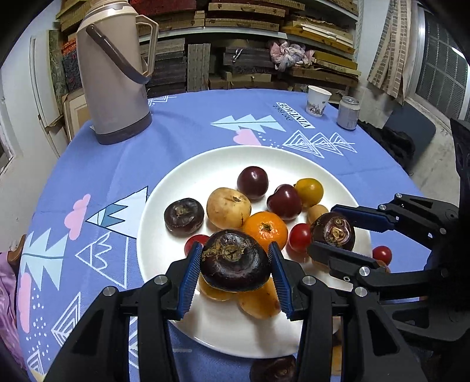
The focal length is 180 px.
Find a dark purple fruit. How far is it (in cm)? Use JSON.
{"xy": [252, 182], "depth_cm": 20.5}
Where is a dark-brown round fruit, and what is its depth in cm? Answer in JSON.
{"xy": [234, 261], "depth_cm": 10.5}
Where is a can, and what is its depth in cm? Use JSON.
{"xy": [350, 107], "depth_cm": 37.4}
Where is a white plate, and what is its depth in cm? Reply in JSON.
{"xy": [219, 325], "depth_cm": 12.7}
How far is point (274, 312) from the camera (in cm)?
12.3
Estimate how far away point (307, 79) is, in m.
1.112
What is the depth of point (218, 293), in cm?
13.2
